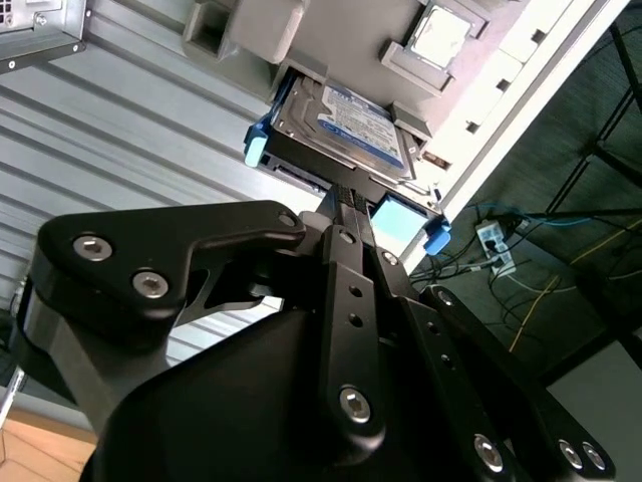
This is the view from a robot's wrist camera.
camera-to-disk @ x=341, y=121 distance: 24.6 centimetres
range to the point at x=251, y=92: 33.7 centimetres
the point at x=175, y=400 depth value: 5.9 centimetres
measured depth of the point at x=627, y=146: 114.9 centimetres
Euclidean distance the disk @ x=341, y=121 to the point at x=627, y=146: 128.2 centimetres
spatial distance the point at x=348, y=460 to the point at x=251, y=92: 32.5 centimetres
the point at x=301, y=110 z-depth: 22.7 centimetres
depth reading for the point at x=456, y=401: 7.5 centimetres
